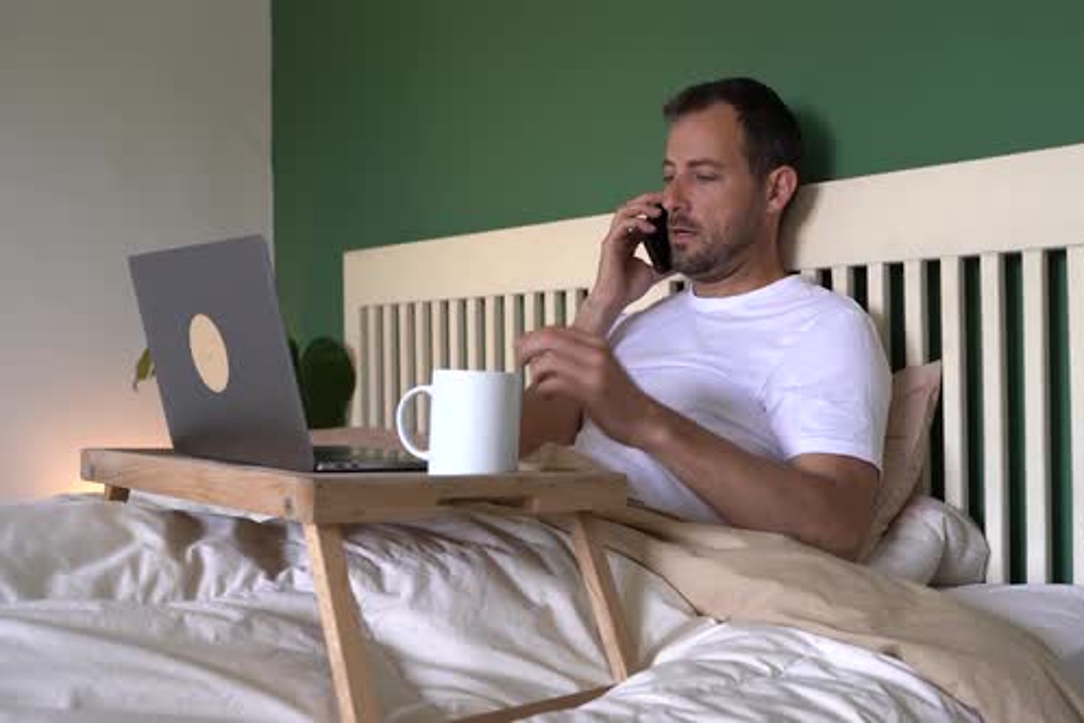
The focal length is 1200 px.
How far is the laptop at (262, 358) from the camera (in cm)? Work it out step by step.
Edges: (129, 259), (421, 470)
True size ≈ 31.8 cm
Apparent size = √((421 - 129)² + (470 - 259)²) = 360 px
Depth = focal length × true size / apparent size = 1200 × 31.8 / 360 = 106.0 cm
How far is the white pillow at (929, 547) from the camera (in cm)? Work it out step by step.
Edges: (879, 542), (985, 579)
True size ≈ 14.1 cm
Apparent size = √((985 - 879)² + (579 - 542)²) = 112 px
Depth = focal length × true size / apparent size = 1200 × 14.1 / 112 = 151.1 cm
